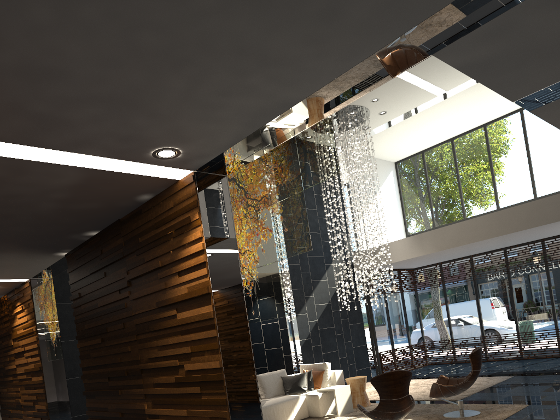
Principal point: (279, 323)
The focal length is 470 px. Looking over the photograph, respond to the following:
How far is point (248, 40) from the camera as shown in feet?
6.86

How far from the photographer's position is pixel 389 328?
12481 millimetres

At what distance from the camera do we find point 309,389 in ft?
27.2

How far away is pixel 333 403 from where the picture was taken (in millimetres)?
8030

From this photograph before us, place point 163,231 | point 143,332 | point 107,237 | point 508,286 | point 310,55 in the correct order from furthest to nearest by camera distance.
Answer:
point 508,286 > point 107,237 > point 143,332 > point 163,231 > point 310,55

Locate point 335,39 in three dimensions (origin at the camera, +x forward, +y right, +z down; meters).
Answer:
(2.18, 0.26, -1.31)

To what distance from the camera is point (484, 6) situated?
2101mm

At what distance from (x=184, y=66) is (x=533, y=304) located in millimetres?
11249

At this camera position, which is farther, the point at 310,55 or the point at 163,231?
the point at 163,231

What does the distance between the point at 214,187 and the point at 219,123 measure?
0.84m

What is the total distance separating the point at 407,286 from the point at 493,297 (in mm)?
2287

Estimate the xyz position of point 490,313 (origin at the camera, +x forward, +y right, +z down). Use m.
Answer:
(12.10, 5.40, -0.25)

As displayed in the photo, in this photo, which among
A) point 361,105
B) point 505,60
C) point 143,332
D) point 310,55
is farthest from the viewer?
point 361,105

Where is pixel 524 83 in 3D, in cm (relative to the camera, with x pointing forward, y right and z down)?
(291, 151, -148)

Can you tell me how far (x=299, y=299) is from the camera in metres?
10.4

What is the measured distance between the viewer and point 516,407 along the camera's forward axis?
21.4 feet

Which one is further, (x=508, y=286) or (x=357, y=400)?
(x=508, y=286)

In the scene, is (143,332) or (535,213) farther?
(535,213)

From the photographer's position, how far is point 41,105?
2.36 metres

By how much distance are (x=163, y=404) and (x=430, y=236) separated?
27.0ft

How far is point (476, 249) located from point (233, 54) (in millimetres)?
10157

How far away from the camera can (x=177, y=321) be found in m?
3.85

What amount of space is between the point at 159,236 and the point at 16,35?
2134mm
